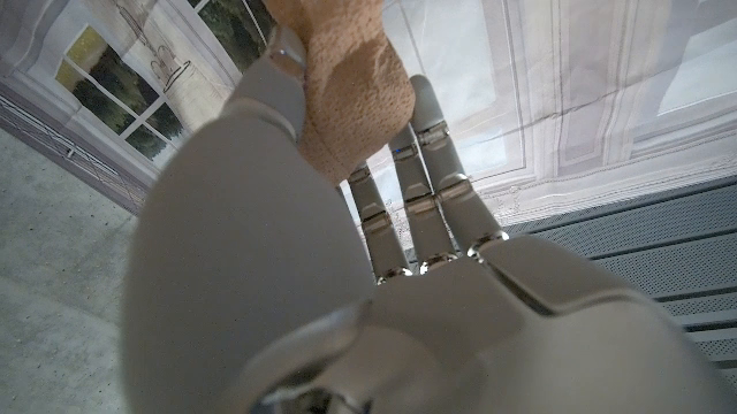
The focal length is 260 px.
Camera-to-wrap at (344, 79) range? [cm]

10 centimetres

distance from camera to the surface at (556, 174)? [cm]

44 centimetres

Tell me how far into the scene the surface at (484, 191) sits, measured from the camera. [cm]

50 centimetres

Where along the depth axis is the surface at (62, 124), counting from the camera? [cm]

54 centimetres

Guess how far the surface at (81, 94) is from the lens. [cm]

50 centimetres

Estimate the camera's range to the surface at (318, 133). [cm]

11 centimetres

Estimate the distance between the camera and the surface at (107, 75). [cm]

47 centimetres

